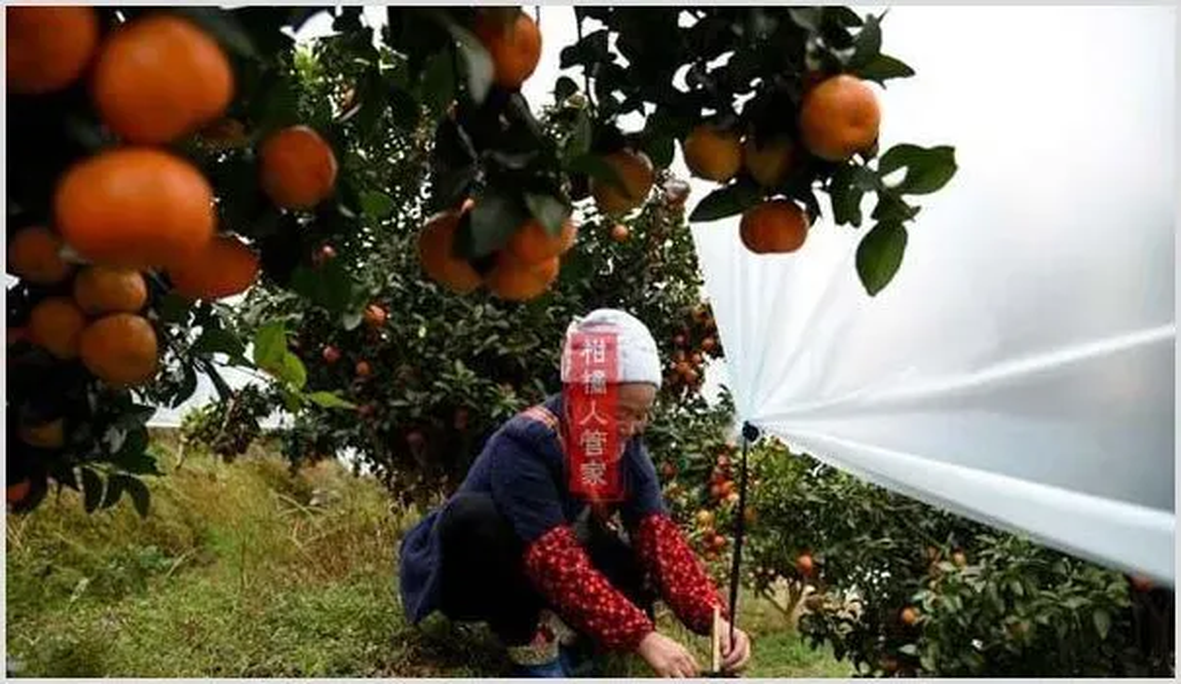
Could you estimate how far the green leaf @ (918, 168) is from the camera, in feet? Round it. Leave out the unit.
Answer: 5
